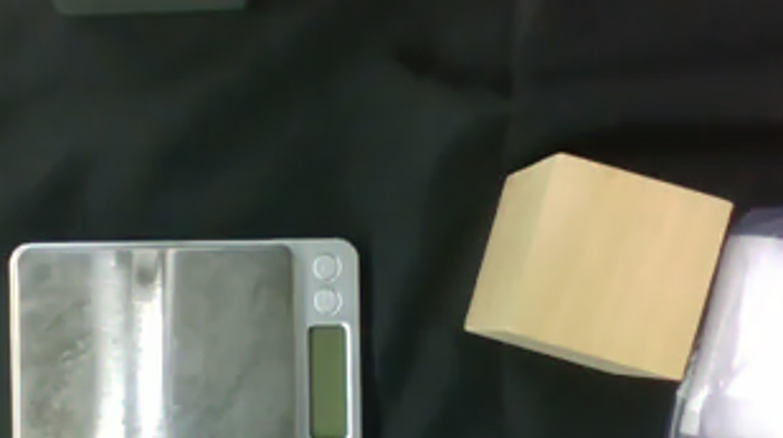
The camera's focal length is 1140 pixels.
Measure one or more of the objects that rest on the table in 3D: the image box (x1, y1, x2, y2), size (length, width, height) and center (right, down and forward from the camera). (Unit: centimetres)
wooden block: [466, 154, 732, 380]; [6.6, 6.3, 5.5]; [6.4, 2.0, 40.8] cm

